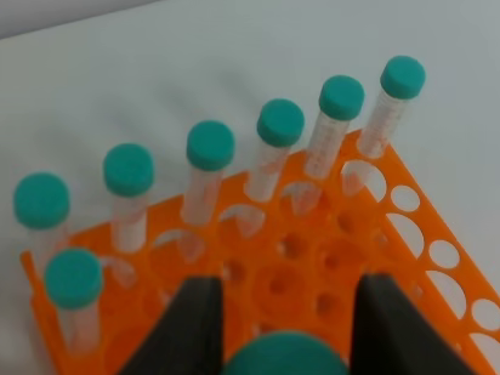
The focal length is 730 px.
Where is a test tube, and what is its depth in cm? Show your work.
Location: (41, 198)
Edge pixels: (22, 224), (66, 224)
Size in the image = 66 − 22 = 44 px
Real size ≈ 1.7 cm
Depth = focal length × real size ÷ size in the image = 730 × 1.7 ÷ 44 = 28.2 cm
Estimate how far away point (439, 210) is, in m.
0.48
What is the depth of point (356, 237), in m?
0.41
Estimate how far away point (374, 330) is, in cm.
10.2
